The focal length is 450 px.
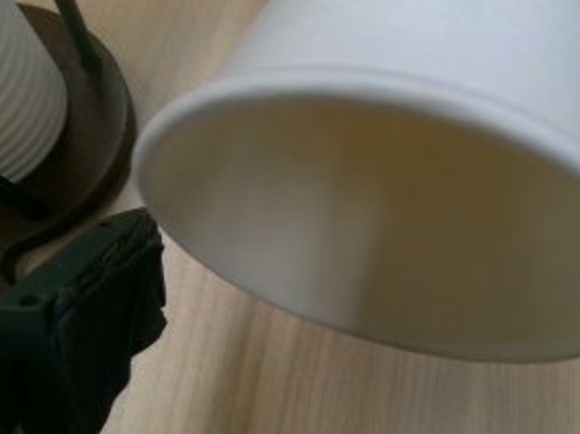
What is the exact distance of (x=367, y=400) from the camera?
0.156 metres

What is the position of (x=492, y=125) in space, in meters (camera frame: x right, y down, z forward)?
(0.017, -0.008, 0.036)

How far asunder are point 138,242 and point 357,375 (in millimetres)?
108

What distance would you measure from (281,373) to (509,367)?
0.086 m

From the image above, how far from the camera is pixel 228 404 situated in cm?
15.3

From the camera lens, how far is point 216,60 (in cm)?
20.1

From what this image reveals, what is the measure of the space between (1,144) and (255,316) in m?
0.100

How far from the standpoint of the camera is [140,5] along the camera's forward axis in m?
0.209

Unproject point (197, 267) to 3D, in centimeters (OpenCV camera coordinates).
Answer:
(-3.4, 1.9, 16.9)

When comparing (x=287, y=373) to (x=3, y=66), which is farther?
(x=287, y=373)

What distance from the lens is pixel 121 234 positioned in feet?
0.253

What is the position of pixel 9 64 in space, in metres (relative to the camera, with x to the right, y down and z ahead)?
(-0.083, -0.045, 0.136)

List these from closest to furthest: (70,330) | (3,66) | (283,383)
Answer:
(70,330), (3,66), (283,383)

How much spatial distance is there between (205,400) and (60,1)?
142 millimetres

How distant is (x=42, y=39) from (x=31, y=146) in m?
0.056

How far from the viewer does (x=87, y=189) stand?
0.539 ft

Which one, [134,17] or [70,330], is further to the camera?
[134,17]

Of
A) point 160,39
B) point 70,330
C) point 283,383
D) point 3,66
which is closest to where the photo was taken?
point 70,330

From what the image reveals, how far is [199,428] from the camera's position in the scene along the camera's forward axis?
14.9 centimetres

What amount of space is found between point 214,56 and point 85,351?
0.538 feet

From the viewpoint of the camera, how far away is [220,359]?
158 millimetres

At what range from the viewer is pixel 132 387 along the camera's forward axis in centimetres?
15.2

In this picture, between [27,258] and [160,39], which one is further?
[160,39]
